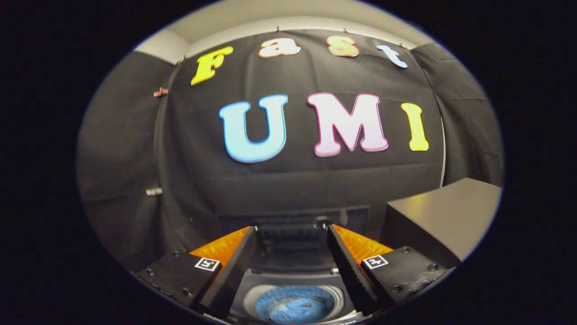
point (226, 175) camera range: 643 millimeters
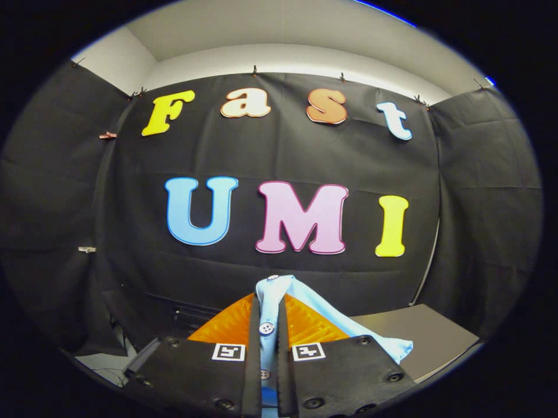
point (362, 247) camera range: 734 millimeters
